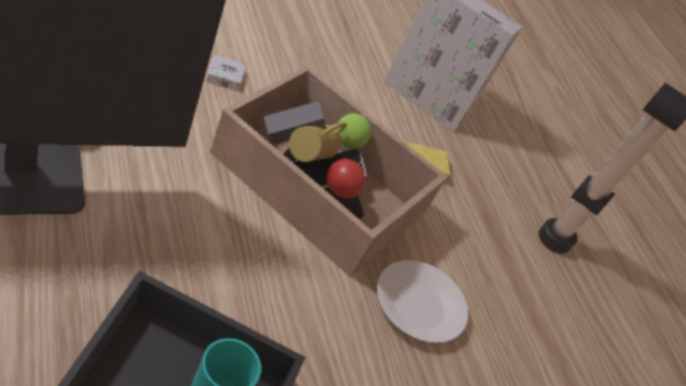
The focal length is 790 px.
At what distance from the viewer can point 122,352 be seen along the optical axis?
1.222 metres

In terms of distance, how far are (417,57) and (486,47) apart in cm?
17.2

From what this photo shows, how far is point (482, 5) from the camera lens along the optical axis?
68.12 inches

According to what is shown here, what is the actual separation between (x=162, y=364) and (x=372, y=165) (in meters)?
0.649

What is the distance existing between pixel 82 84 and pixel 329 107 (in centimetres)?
57.7

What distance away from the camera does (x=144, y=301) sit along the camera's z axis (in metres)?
1.276

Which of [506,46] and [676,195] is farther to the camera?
[676,195]

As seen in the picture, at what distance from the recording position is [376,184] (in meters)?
1.676

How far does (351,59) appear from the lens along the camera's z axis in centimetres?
194.7

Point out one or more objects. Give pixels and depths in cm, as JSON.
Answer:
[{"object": "box", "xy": [225, 72], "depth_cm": 171.7}, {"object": "monitor", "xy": [8, 65], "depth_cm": 117.5}, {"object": "mug", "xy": [228, 373], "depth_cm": 124.2}]

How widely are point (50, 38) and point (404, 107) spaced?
933mm

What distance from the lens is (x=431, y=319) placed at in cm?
148.2

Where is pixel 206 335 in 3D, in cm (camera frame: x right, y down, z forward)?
(-22.3, 23.3, 128.0)

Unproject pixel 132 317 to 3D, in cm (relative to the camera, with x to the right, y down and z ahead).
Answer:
(-34.3, 20.5, 126.9)

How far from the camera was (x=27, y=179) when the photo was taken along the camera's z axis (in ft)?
4.488

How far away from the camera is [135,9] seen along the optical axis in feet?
3.832
